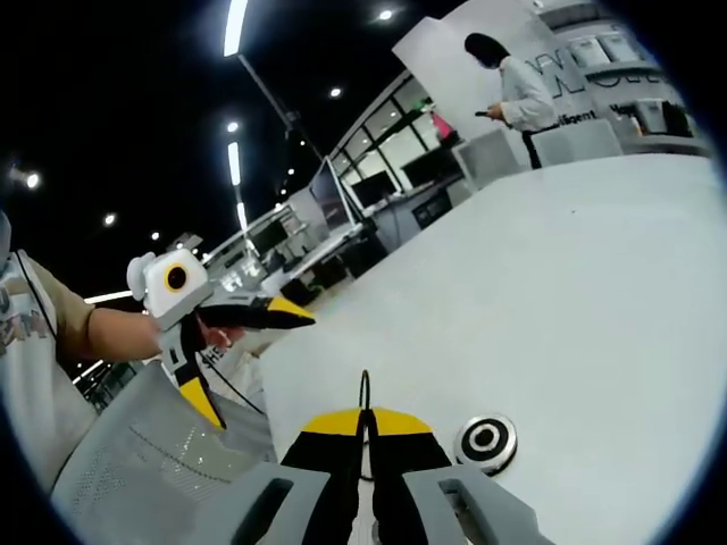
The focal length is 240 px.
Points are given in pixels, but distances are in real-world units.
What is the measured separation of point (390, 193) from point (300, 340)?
2492 millimetres

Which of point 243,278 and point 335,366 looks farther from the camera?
point 243,278

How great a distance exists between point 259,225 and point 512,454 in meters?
5.057

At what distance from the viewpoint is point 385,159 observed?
146.77 inches

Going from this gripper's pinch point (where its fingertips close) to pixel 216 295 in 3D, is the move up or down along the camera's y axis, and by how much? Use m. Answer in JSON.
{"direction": "up", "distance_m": 0.053}

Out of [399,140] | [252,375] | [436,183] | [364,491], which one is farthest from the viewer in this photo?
[399,140]

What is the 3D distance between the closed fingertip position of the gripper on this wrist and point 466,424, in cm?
7.1

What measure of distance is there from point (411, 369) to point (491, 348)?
0.087 metres

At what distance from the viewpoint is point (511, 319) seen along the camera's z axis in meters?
0.218

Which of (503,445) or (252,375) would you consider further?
(252,375)

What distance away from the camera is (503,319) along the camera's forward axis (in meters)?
0.226

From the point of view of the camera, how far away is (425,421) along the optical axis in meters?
0.175

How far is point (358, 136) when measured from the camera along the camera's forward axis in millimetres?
3750

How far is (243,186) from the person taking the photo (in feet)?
11.377

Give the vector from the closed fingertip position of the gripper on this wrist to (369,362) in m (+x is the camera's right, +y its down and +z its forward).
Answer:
(0.000, 0.032, 0.168)

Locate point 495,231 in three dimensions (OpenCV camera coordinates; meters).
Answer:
(0.263, -0.116, 0.428)

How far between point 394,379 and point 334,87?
3530 mm

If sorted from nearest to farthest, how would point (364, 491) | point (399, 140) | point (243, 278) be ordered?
point (364, 491), point (399, 140), point (243, 278)

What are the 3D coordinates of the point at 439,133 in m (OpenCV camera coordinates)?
(0.729, -1.558, 1.970)

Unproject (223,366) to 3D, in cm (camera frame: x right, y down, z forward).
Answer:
(-60.9, 33.1, 85.3)

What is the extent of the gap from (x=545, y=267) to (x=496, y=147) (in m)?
1.530

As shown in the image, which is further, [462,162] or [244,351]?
[462,162]

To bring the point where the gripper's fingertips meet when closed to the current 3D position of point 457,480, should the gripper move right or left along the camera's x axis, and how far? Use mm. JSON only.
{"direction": "right", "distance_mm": 20}

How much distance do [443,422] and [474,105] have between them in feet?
8.119

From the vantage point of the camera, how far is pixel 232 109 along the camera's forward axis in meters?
1.722

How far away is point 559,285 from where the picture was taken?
0.208m

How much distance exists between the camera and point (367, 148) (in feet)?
12.448
